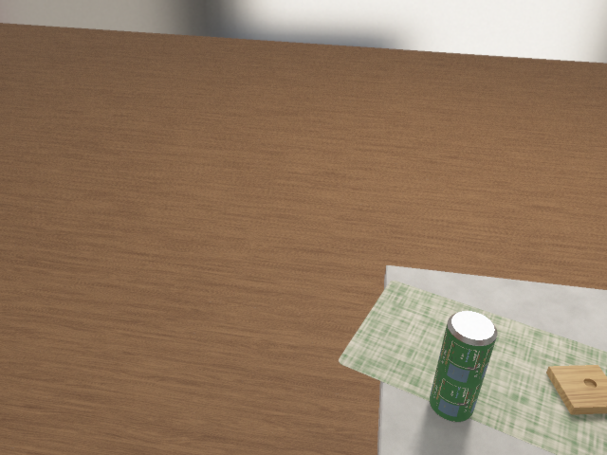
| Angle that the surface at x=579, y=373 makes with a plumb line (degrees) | 90° |
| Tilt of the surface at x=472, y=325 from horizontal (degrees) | 0° |
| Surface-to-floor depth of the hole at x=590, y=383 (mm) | 5 millimetres |
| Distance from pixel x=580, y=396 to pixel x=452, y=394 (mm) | 179 millimetres |
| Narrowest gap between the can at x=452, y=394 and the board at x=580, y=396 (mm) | 117 millimetres |
